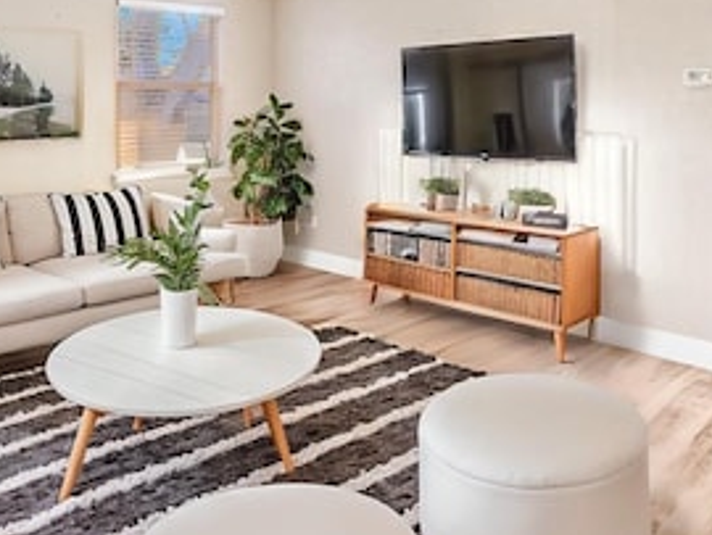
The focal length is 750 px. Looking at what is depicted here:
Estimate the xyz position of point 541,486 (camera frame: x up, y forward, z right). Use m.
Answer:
(-0.56, 2.21, 0.48)

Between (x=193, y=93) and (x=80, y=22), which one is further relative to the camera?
(x=193, y=93)

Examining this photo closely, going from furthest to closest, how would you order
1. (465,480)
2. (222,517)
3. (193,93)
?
(193,93)
(465,480)
(222,517)

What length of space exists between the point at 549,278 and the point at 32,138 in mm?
3343

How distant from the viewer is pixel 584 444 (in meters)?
2.30

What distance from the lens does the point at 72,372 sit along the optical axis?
280 cm

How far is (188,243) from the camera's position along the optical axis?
9.91ft

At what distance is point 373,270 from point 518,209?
42.9 inches

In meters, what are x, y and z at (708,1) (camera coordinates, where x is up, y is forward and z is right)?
(1.40, 3.93, 1.80)

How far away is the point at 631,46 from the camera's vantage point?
4.26 m

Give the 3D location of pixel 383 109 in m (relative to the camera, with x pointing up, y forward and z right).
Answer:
(1.21, 5.57, 0.19)

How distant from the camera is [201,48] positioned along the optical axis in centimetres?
574

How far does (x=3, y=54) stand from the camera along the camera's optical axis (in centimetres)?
450

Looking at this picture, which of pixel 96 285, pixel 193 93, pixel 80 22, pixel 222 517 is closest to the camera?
pixel 222 517

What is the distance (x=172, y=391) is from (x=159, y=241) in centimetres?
67

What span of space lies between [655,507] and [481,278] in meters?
2.02

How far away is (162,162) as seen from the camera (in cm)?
560

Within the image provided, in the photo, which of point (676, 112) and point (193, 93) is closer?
point (676, 112)

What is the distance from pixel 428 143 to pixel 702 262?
1.82 metres

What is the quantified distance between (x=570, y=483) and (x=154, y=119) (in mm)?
4240

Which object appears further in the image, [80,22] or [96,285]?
[80,22]

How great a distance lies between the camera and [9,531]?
99.4 inches

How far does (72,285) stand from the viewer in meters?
3.99
